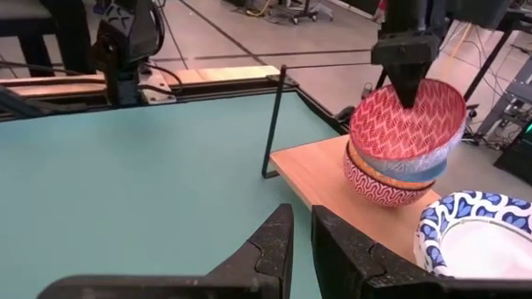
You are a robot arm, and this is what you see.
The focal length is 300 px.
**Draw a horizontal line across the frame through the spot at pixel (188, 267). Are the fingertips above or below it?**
In the frame, the fingertips are above the spot at pixel (188, 267).

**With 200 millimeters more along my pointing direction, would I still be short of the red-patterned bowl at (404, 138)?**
yep

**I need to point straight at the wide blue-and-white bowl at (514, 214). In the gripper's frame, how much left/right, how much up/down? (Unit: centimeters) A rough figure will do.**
Go 26 centimeters to the right and 11 centimeters down.

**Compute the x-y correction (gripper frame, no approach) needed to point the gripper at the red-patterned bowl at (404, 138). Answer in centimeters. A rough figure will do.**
The in-plane displacement from the gripper axis to the red-patterned bowl at (404, 138) amounts to 14 centimeters to the right and 4 centimeters down.

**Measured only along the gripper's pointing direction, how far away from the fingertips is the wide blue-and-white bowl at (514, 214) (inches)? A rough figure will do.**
8 inches along the approach axis.

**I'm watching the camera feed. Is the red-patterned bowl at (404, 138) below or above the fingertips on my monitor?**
The red-patterned bowl at (404, 138) appears above the fingertips in the image.

